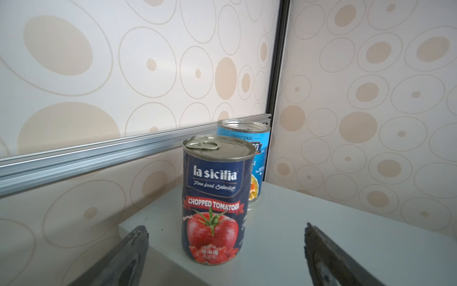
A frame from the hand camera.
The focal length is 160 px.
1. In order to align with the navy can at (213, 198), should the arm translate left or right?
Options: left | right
left
